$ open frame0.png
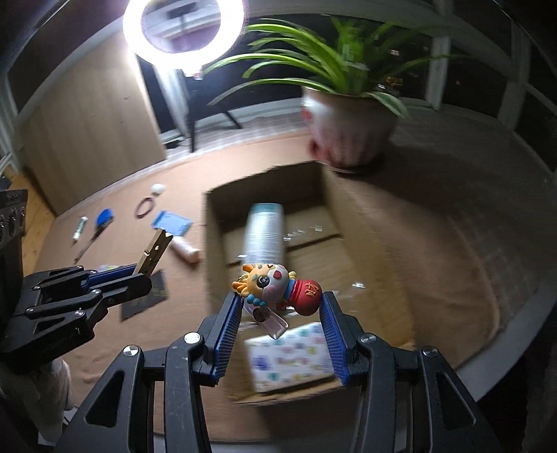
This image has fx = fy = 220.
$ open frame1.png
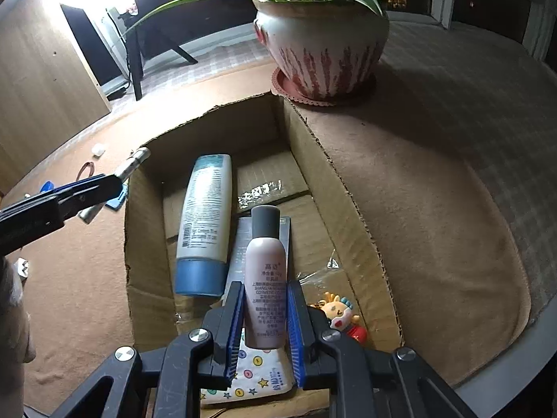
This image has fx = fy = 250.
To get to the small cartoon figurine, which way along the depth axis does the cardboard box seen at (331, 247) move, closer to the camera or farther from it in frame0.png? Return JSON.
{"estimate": "closer"}
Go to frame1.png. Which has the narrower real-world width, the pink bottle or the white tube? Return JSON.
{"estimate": "pink bottle"}
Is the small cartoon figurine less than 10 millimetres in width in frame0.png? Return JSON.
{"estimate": false}
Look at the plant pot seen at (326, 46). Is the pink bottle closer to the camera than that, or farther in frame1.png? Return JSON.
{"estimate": "closer"}
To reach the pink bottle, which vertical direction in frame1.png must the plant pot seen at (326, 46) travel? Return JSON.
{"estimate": "down"}
